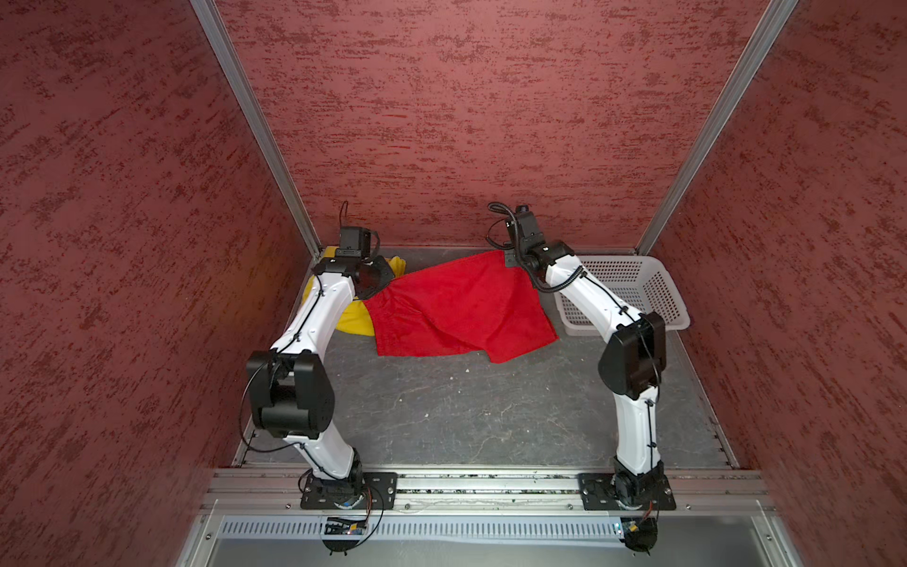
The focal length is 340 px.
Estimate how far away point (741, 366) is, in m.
0.837
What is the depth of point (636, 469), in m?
0.639
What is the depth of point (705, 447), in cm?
82.8
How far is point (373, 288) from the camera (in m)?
0.810
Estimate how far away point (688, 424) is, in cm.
86.0
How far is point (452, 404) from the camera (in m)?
0.887
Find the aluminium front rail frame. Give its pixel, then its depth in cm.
(719, 518), 77.1 cm
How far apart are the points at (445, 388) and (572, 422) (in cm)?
33.3
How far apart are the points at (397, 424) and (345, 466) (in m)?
0.223
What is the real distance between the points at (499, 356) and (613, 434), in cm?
33.7
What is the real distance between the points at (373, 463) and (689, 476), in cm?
73.5
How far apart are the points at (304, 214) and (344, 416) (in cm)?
67.3
